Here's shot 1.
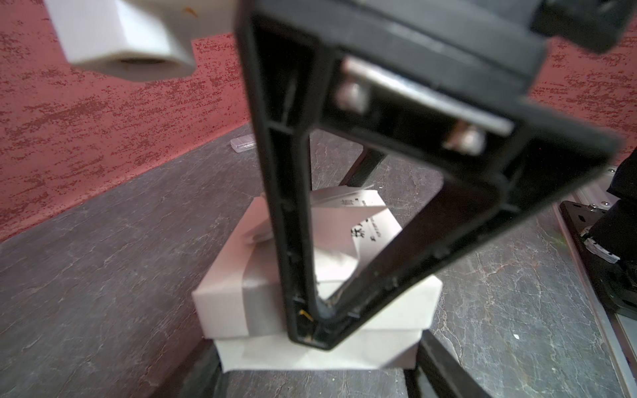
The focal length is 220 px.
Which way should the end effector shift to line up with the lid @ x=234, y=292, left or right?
left
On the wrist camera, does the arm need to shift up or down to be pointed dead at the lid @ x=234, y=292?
up
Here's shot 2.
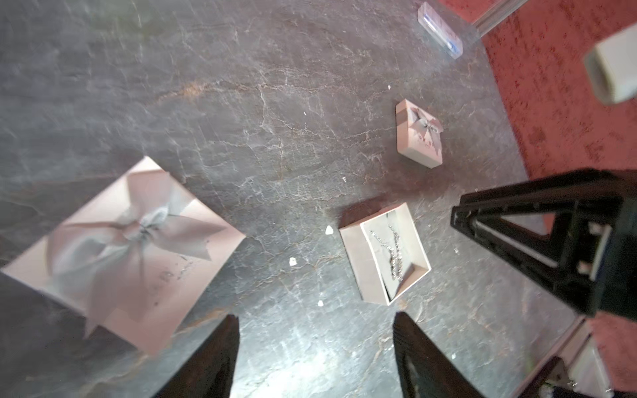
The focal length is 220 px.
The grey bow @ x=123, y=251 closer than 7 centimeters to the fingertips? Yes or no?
no
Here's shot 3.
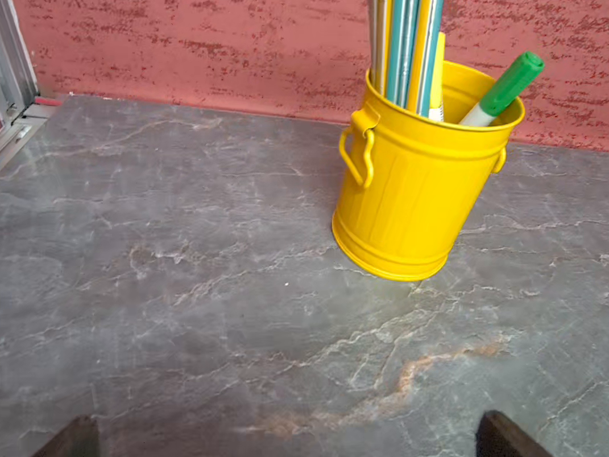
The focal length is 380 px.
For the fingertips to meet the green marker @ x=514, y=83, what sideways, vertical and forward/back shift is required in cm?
right by 13.0; up by 5.2; forward by 16.6
